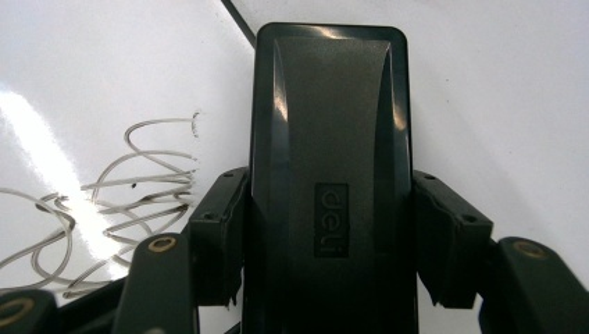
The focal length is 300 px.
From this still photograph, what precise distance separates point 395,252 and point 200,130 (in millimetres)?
82

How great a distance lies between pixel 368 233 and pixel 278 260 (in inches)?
0.92

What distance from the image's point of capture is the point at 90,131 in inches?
4.33

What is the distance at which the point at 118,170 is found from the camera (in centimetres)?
10.9

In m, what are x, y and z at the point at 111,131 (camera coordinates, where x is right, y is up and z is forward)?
(-0.067, 0.013, 0.111)

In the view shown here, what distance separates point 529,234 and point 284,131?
0.13m

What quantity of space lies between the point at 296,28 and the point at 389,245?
2.46 inches

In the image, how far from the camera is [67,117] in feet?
0.36

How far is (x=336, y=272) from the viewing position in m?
0.07

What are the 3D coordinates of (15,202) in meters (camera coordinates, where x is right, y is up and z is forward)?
(-0.095, -0.012, 0.103)

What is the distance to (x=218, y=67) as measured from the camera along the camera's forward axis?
0.12 m

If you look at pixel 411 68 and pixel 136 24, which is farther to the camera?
pixel 411 68

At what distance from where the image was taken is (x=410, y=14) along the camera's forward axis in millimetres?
146

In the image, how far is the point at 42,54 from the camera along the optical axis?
11.2 cm

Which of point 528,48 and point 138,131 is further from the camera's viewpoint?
point 528,48

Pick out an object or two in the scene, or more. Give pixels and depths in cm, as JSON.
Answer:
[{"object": "black eraser", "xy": [329, 173], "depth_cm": 7.7}]

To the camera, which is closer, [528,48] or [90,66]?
[90,66]

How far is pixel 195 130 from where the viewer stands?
11.6 centimetres
